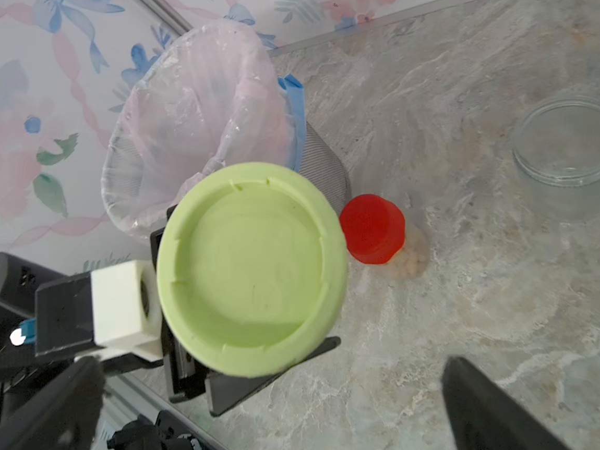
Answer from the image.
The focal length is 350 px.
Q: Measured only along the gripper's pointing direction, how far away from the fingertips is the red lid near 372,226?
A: Still 258 millimeters.
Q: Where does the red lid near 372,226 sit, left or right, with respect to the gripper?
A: That's right.
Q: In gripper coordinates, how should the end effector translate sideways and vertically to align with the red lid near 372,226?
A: Go 101 millimeters to the right and 130 millimeters down.
